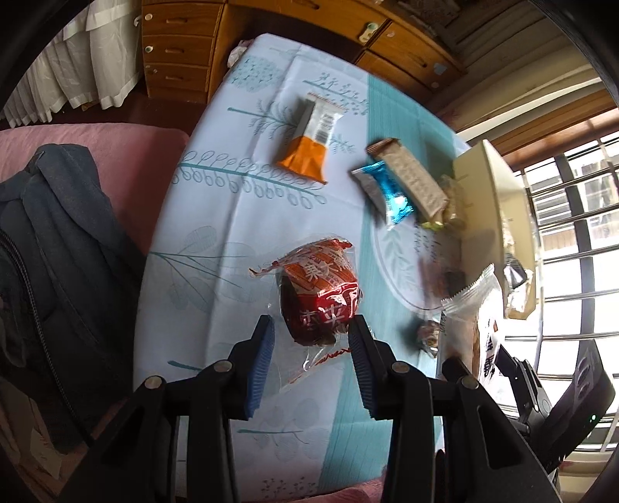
Input: The surface at (271, 383) and the surface at (125, 132): which is further from the camera?
Output: The surface at (125, 132)
Input: Depth of the surface at (490, 279) from the viewer, in centimeters?
Output: 17.2 cm
Input: As seen in the photo, which lies farther from the camera: the surface at (147, 367) or the surface at (236, 416)?
Output: The surface at (147, 367)
Input: Tell me the distance between the surface at (512, 284) and the surface at (452, 243). Measure in centimeters.
Output: 12.2 cm
Input: Report the depth value at the surface at (512, 284). Measure in centimeters.
Output: 24.8 cm
Input: Determine the distance from the surface at (490, 279) to the surface at (236, 416). Measure in centimeters.
Output: 22.3 cm
Input: Judging from the image, how far is the surface at (271, 383) from the surface at (147, 367), in centimeters?
Output: 11.7 cm
Input: What depth does the camera see the surface at (452, 243) at, in centimeters?
Output: 33.0 cm
